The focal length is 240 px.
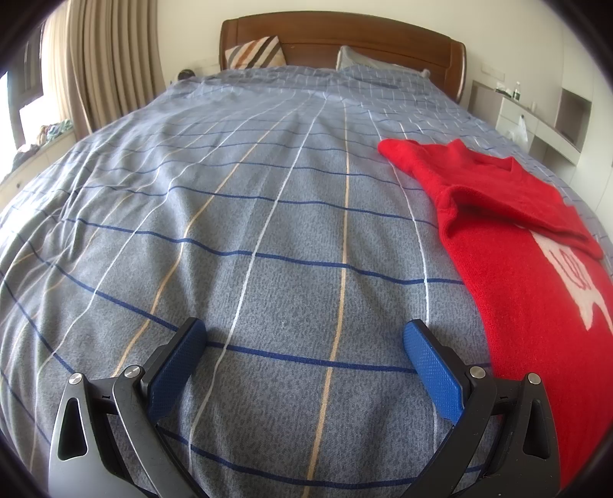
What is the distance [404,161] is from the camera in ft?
0.663

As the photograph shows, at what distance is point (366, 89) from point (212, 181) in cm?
96.1

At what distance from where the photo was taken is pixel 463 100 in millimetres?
1258

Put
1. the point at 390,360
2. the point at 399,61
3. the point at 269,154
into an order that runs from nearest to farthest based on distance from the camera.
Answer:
1. the point at 390,360
2. the point at 269,154
3. the point at 399,61

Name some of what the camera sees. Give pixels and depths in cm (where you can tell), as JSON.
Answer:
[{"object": "grey-blue checked cover", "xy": [230, 230], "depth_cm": 13.2}, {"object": "red knitted sweater", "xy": [517, 268]}]

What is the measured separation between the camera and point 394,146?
21.6 centimetres

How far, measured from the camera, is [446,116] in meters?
0.589

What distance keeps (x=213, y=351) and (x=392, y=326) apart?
74 millimetres

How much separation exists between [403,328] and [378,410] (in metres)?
0.037

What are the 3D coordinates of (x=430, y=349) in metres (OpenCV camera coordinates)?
(0.045, 0.034, 0.071)

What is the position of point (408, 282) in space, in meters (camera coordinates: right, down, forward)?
(0.052, 0.014, 0.109)

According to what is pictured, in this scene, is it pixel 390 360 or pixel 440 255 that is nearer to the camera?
pixel 390 360

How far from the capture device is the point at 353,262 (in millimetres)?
117

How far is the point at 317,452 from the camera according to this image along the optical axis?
0.058 metres

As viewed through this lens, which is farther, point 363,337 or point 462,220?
point 462,220

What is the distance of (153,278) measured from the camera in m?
0.106

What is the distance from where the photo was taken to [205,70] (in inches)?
53.14

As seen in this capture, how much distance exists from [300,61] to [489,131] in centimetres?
127.8
